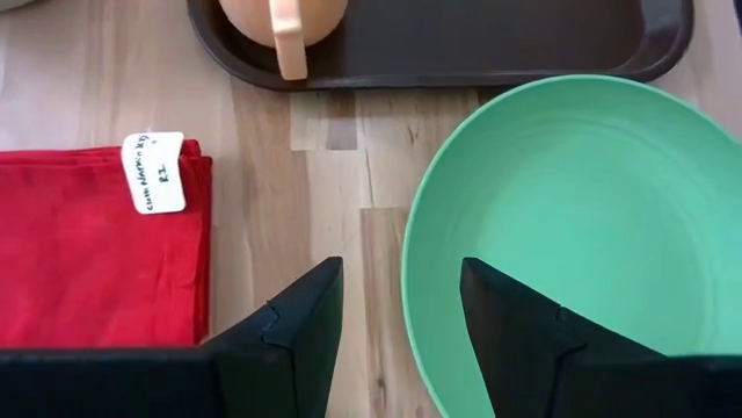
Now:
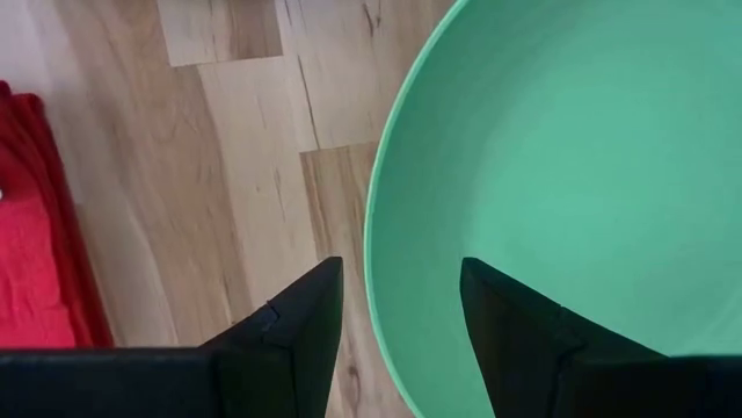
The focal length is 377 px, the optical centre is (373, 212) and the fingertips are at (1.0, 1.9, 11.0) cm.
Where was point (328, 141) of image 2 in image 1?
[380, 203]
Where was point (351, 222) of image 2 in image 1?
[390, 258]
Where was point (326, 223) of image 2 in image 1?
[372, 257]
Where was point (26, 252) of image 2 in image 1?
[181, 247]
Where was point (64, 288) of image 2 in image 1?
[197, 273]
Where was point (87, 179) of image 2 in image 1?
[224, 210]
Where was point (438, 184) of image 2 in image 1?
[452, 235]
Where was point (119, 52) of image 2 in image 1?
[262, 139]
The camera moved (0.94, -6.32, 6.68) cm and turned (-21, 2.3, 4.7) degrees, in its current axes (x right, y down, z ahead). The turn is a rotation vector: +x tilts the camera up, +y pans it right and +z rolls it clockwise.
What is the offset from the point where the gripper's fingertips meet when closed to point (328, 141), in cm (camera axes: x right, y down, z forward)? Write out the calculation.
In image 1: (380, 203)
Lens distortion: small
Corrected for the turn = (380, 203) rotated by (21, -2.3, -4.7) degrees = (358, 57)
Shift in y = 57 − 141 = -84 px
Pixels from centre = 57 − 212 = -155 px
Depth = (focal length × move down − pixels from centre × move ahead) ÷ shift = (377 × (-6.32) − (-155) × 6.68) ÷ (-84) = (-2382.64 − (-1035.4)) ÷ (-84) = -1347.24 ÷ (-84) = 16.0 cm
Right of the camera = (x − centre x) × depth ÷ focal length = (328 − 373) × 16.0 ÷ 377 = -1.9 cm
Down from the camera = (y − centre y) × depth ÷ focal length = (141 − 212) × 16.0 ÷ 377 = -3.0 cm
From the fingertips = (right, down, depth) − fingertips = (-1.9, -3.0, 16.0) − (1.0, 1.9, 11.0) = (-2.9, -4.9, 5.0) cm
Between the fingers? no
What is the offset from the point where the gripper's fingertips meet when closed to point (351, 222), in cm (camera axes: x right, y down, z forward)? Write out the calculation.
In image 1: (390, 258)
Lens distortion: small
Corrected for the turn = (390, 258) rotated by (21, -2.3, -4.7) degrees = (373, 117)
Shift in y = 117 − 222 = -105 px
Pixels from centre = 117 − 212 = -95 px
Depth = (focal length × move down − pixels from centre × move ahead) ÷ shift = (377 × (-6.32) − (-95) × 6.68) ÷ (-105) = (-2382.64 − (-634.6)) ÷ (-105) = -1748.04 ÷ (-105) = 16.6 cm
Right of the camera = (x − centre x) × depth ÷ focal length = (351 − 373) × 16.6 ÷ 377 = -1.0 cm
Down from the camera = (y − centre y) × depth ÷ focal length = (222 − 212) × 16.6 ÷ 377 = 0.4 cm
From the fingertips = (right, down, depth) − fingertips = (-1.0, 0.4, 16.6) − (1.0, 1.9, 11.0) = (-2.0, -1.5, 5.6) cm
Between the fingers? no
